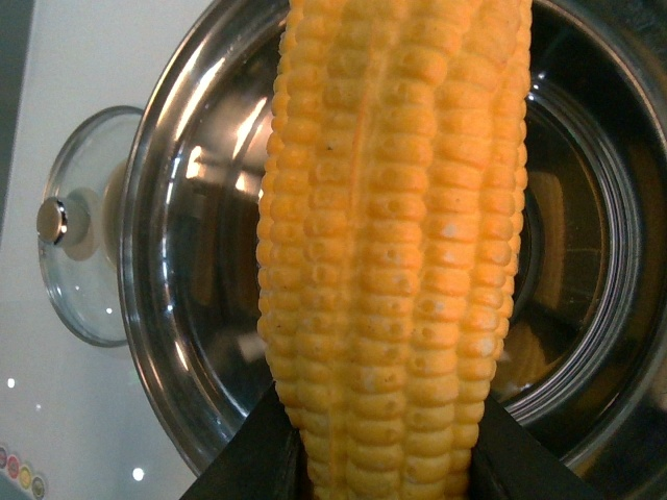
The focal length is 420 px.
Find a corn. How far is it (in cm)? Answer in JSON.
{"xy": [394, 181], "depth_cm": 6.2}
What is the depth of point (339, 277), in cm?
6.5
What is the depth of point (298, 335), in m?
0.07
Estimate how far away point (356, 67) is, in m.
0.07
